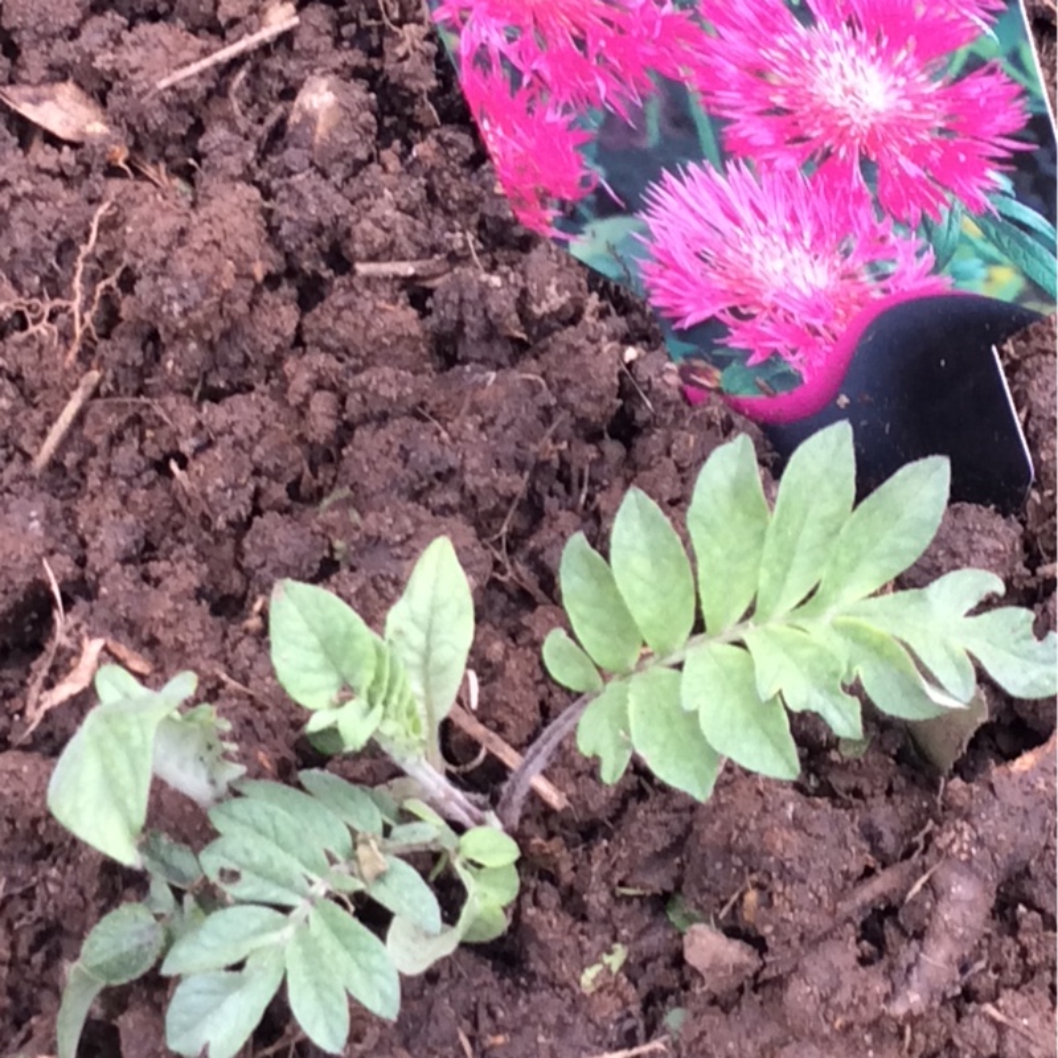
**I need to know which is nearer the camera, the surface at column 378, row 323 or the plant stem at column 537, row 761.**
The plant stem at column 537, row 761

**Looking at this photo, what's the depth of the fuzzy leaf at column 729, row 532? No need to be exact.**
Approx. 24 cm

**how far away is the small stick at column 226, row 53 from the camera in this shot
No need to be exact.**
Approx. 32 cm

**Tell me the distance from the viewpoint to the surface at column 589, row 421. No need to be exact.**
Approx. 30 cm

**If you measured from the camera, would the surface at column 673, row 413 or the surface at column 606, row 650 be closer?**
The surface at column 606, row 650

**Measure the fuzzy leaf at column 729, row 532 to the plant stem at column 537, row 761, straight line. No need to be exact.**
Approx. 5 cm

**Could you tell me how far apart the small stick at column 226, row 53 and the surface at column 589, row 421 really are? No need to be exact.**
Approx. 9 cm

